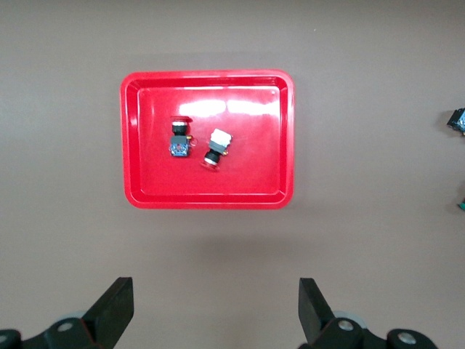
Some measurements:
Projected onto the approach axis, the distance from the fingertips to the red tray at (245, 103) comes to 16.1 inches.
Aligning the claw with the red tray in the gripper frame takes 1.2 inches to the right and 6.8 inches up.
